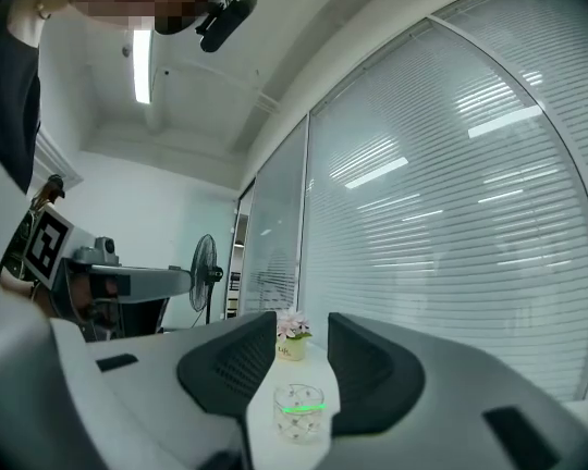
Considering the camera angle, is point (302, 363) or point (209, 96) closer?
point (302, 363)

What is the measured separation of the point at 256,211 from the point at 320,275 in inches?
45.74

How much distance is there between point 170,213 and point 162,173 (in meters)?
0.700

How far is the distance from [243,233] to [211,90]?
2.240 meters

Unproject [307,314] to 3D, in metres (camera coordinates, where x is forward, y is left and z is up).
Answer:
(0.776, -0.068, -0.401)

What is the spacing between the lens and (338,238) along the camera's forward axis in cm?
71.1

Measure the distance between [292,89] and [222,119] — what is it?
4.420ft

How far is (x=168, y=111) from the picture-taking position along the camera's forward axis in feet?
6.441

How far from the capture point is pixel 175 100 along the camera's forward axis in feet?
5.923

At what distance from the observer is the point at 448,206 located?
358mm

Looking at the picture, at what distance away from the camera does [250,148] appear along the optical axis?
281.9 centimetres

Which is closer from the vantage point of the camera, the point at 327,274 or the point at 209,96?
the point at 327,274

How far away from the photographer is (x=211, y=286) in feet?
4.918

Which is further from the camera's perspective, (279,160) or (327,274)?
(279,160)

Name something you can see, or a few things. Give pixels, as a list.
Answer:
- cup (301, 413)

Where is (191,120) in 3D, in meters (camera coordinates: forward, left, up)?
(2.222, 1.768, 1.968)

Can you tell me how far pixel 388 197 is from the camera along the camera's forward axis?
1.749ft

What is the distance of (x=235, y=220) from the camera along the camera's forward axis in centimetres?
263.5
